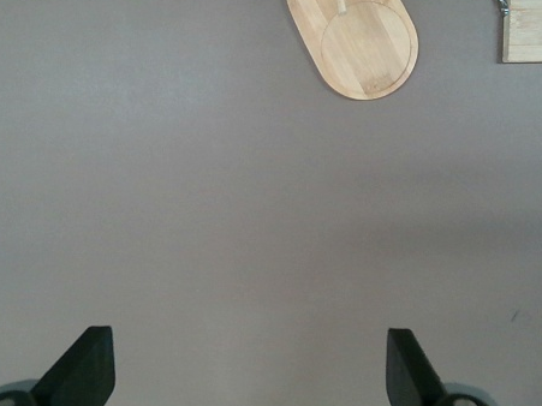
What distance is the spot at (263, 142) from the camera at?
64.5 cm
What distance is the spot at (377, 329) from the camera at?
68.7 cm
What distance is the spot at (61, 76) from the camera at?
64.1 cm
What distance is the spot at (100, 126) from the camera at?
65.1 cm
